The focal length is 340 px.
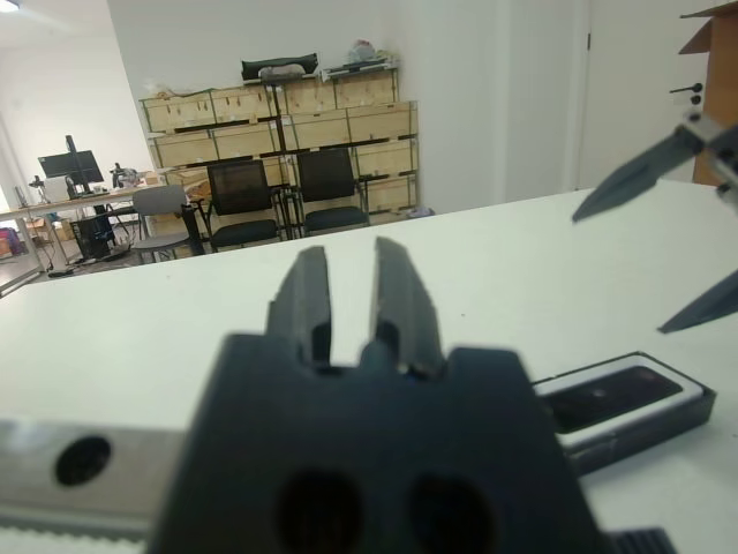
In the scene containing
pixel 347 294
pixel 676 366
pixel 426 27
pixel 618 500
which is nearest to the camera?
pixel 618 500

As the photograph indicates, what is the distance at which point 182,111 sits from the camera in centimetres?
272.7

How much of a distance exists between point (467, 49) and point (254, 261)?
8.422 feet

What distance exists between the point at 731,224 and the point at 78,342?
2.917 ft

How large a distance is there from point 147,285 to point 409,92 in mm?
2757

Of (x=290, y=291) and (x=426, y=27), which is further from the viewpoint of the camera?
(x=426, y=27)

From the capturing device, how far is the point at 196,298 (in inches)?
18.54

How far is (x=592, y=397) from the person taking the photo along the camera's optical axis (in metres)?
0.198

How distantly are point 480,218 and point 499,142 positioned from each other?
2261 mm

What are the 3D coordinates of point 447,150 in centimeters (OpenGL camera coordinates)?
(78.9, 101.9, -270.7)

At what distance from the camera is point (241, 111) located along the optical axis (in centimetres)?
273.5

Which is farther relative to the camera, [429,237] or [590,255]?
[429,237]

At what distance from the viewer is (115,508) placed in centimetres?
5.2

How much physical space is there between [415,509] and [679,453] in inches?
8.88

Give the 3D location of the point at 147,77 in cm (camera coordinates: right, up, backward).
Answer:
(-159.8, 159.2, -267.7)

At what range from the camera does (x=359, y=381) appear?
57mm

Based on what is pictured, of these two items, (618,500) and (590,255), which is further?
(590,255)

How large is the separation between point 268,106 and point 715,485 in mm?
3089

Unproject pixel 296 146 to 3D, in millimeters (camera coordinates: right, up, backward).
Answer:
(-434, 1111, -2848)

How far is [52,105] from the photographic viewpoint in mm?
3814

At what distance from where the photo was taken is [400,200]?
3.044 m

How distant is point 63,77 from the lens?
3.732 meters

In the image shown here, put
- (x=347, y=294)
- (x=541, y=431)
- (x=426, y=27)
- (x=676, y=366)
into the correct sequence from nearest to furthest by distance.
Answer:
(x=541, y=431) → (x=676, y=366) → (x=347, y=294) → (x=426, y=27)
